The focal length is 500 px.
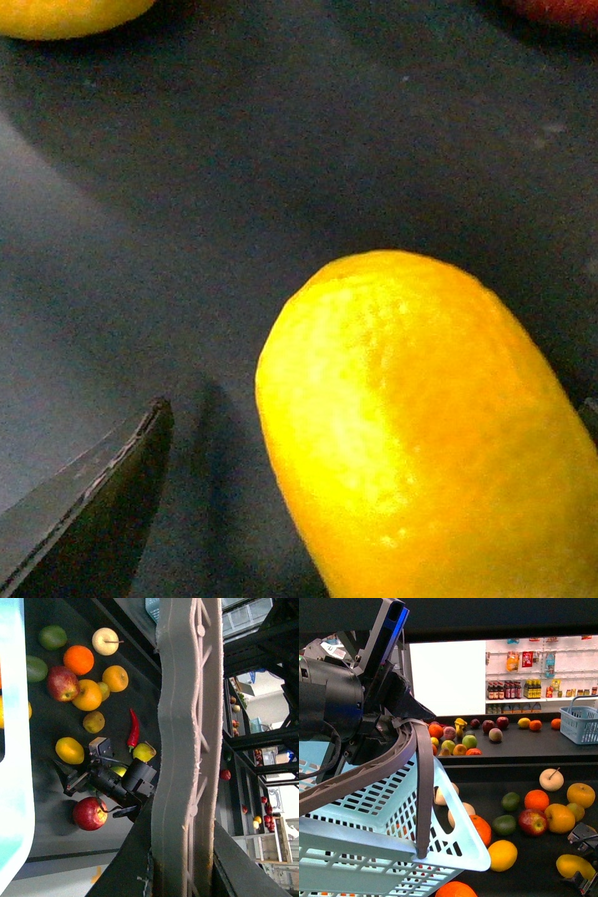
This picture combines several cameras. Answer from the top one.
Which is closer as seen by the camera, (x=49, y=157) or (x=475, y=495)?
(x=475, y=495)

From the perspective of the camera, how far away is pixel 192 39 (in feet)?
0.54

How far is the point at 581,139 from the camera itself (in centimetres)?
15.3

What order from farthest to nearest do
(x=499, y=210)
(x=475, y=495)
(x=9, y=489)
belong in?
(x=499, y=210) → (x=9, y=489) → (x=475, y=495)

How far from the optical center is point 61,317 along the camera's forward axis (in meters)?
0.14

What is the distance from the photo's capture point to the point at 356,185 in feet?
0.48

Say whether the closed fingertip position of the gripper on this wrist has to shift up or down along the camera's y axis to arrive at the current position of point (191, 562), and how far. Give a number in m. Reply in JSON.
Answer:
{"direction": "down", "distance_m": 0.036}

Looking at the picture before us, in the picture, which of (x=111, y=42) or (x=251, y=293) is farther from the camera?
(x=111, y=42)

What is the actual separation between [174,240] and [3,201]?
0.165 feet

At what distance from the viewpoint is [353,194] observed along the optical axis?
0.482 feet

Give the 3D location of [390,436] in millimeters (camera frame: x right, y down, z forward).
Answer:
(14, 20, 72)

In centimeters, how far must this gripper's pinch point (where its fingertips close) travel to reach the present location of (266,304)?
4.8

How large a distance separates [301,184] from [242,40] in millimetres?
57

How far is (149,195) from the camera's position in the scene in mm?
146

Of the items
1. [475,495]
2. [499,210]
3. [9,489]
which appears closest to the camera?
[475,495]

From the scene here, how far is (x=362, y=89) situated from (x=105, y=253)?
94 mm

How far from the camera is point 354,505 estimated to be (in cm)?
7.2

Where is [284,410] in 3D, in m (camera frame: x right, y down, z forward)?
(-0.002, 0.019, 0.083)

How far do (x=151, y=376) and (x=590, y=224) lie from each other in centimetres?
13.3

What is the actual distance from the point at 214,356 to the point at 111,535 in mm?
56

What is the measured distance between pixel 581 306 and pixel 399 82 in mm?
90

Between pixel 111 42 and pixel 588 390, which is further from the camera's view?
pixel 111 42

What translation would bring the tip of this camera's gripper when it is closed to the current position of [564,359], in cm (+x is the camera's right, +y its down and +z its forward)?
(5.7, -0.7, 2.9)

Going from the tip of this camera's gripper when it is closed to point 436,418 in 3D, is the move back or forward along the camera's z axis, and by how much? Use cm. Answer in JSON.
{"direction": "back", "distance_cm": 2.7}

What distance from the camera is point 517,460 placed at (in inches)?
2.79

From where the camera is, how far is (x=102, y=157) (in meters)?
0.15

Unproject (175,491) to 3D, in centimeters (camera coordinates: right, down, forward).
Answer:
(-2.9, 4.6, 11.9)
